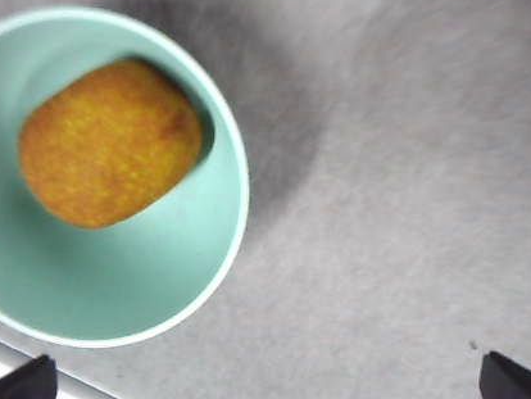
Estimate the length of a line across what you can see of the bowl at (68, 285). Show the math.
Real size: about 12.1 cm
Opposite edges: (80, 8), (80, 345)
Size in the image = 345 - 8 = 337 px
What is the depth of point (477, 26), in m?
0.24
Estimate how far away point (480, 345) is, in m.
0.27
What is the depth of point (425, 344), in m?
0.27
